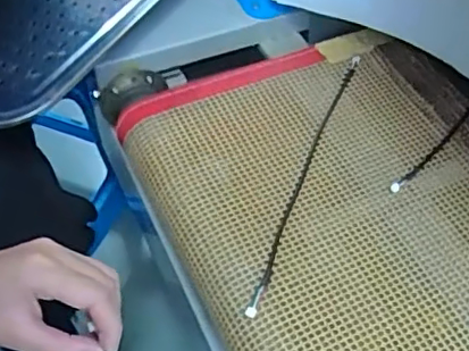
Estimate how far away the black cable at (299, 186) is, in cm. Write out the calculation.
Endpoints: (352, 59), (246, 318)
Real span: about 22.6 cm
Apparent span = sqrt((352 - 246)^2 + (318 - 59)^2) = 280 px
Focal length: about 650 px
Distance from the camera = focal length * real span / apparent span = 650 * 22.6 / 280 = 52.5 cm
